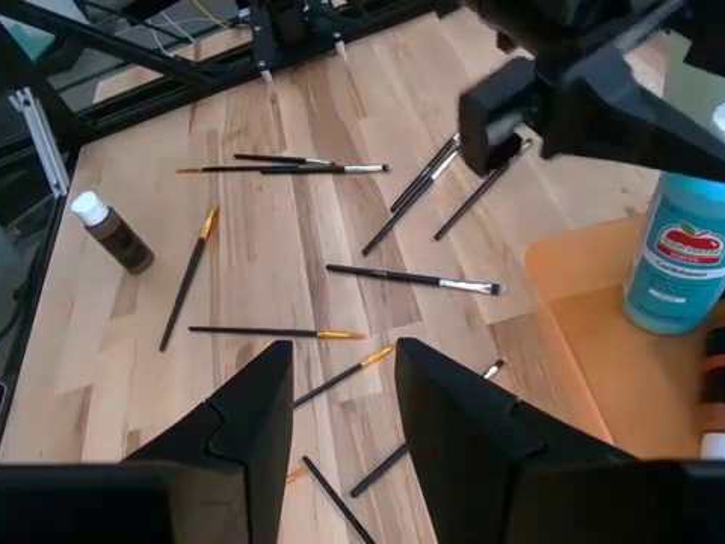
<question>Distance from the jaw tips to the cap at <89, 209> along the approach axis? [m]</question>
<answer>0.354</answer>
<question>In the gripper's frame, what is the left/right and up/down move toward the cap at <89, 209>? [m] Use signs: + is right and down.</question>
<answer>[-0.215, 0.050]</answer>
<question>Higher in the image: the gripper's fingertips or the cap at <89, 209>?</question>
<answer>the cap at <89, 209></answer>
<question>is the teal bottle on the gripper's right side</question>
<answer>yes</answer>
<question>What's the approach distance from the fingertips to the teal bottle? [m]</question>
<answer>0.137</answer>
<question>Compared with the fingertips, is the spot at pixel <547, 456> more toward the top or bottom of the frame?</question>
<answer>bottom</answer>
